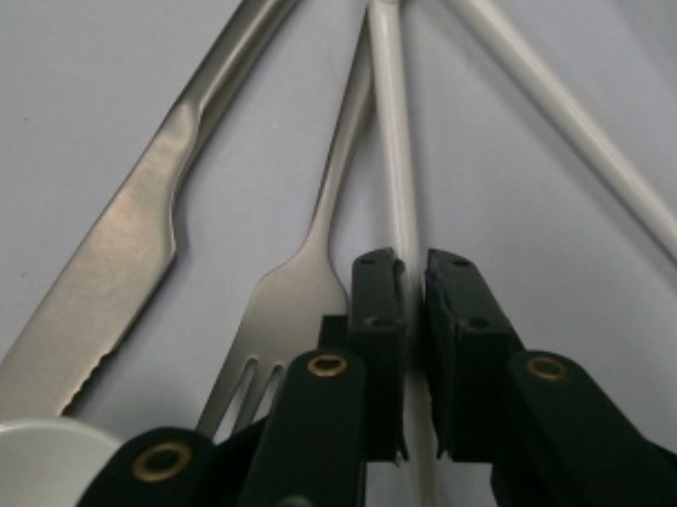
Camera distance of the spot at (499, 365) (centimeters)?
approx. 6.9 centimeters

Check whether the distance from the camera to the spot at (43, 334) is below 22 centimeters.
yes

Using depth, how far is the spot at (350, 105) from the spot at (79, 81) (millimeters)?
approx. 74 millimeters

